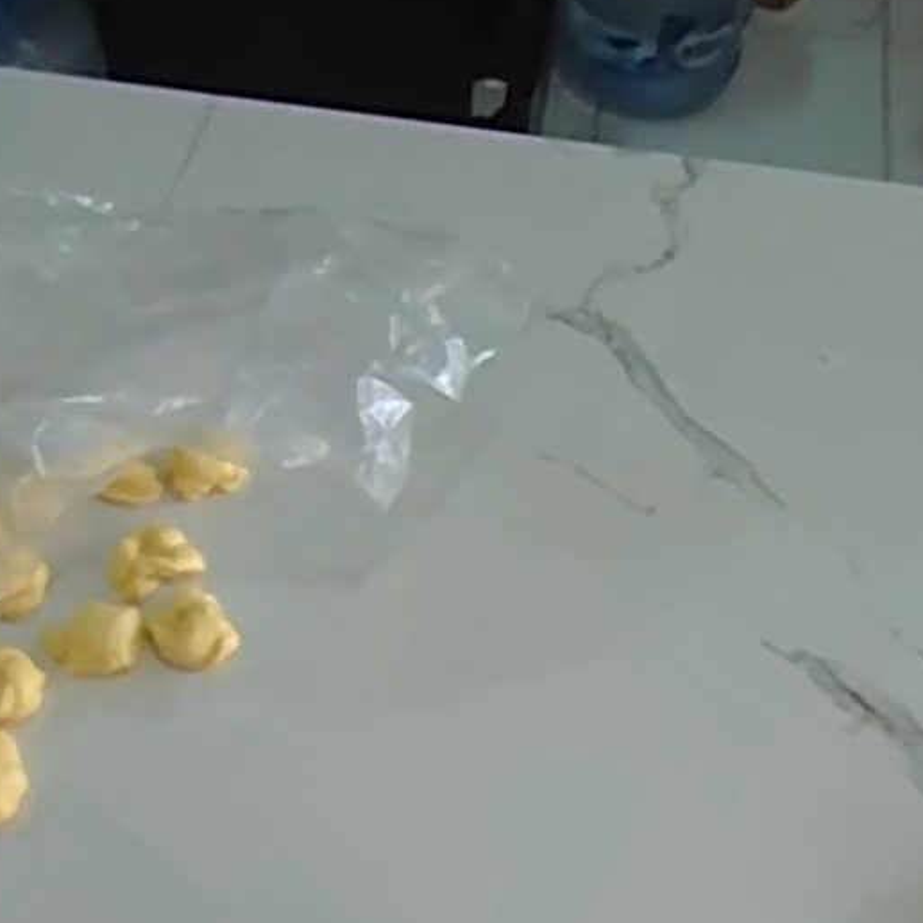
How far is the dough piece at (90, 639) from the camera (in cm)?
48.5
